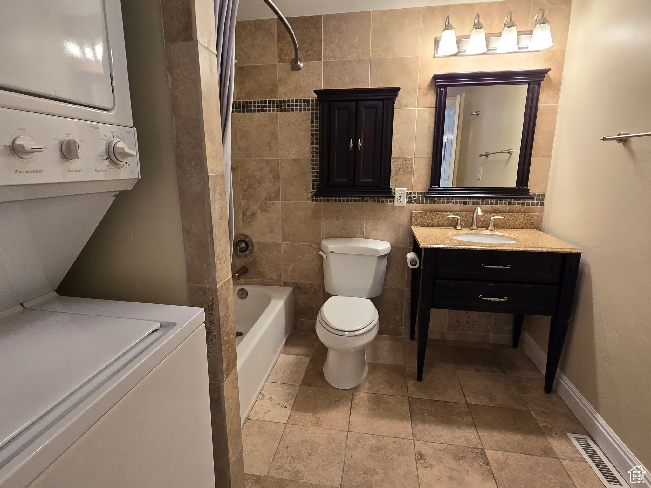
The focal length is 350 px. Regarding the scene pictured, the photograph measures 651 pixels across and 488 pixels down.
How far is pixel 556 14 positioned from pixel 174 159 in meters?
2.24

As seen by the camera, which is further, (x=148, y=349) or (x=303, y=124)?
(x=303, y=124)

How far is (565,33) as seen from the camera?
194cm

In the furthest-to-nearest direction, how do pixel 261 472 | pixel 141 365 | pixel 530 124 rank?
pixel 530 124, pixel 261 472, pixel 141 365

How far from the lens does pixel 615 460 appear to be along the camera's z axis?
1409mm

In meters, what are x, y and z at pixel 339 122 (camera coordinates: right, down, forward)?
(0.09, -0.76, 2.17)

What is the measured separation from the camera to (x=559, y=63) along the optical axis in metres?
1.98

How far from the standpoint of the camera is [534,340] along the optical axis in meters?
2.18

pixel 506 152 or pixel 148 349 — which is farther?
pixel 506 152

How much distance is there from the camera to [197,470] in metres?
0.82

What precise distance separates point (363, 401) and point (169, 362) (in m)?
1.35

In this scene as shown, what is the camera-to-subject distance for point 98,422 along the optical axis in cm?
52

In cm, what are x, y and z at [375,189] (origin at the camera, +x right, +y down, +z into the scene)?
(32, -35, 222)

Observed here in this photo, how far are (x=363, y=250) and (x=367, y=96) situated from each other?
0.93 metres

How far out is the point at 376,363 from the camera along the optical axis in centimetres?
214

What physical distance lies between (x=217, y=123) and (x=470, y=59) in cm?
175

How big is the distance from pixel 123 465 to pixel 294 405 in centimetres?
130

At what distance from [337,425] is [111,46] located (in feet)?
5.41

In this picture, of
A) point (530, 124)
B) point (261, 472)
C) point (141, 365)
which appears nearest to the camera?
point (141, 365)

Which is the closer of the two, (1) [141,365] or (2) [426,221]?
(1) [141,365]

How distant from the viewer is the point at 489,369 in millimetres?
2092

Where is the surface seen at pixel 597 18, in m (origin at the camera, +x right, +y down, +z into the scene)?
(1.31, -1.09, 1.67)

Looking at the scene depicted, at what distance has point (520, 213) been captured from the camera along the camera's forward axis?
2168 millimetres
